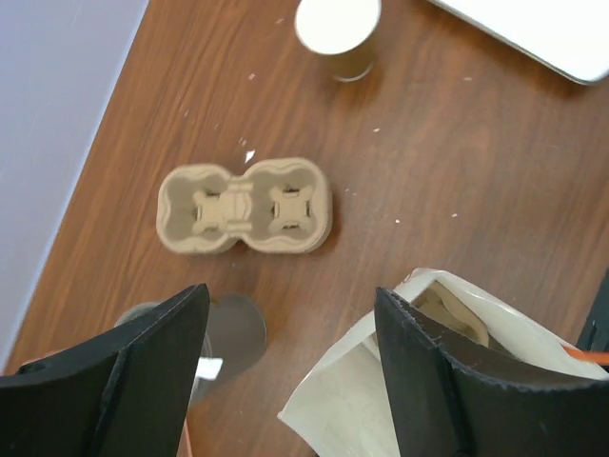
> How far is the surface at (x=129, y=147) from where the picture was taken? A rough figure will do. Tell me briefly.
56 centimeters.
> Based on this photo, what's the distance between the surface at (x=293, y=70) and the surface at (x=385, y=265)? A rough figure will do. Tell me briefly.
Estimated: 29 centimeters.
> What's the camera's distance to the surface at (x=544, y=293)? A rough figure will do. Tell me briefly.
40 centimeters from the camera.
> Has the surface at (x=71, y=30) got more than 40 centimeters of space between it and the camera? Reply YES or NO.
YES
> Which one is more in the foreground, the surface at (x=526, y=301) or the surface at (x=293, y=70)? Tell me briefly.
The surface at (x=526, y=301) is closer to the camera.
> is the camera less than 20 centimeters away from the surface at (x=478, y=88)
Reply YES or NO.
NO
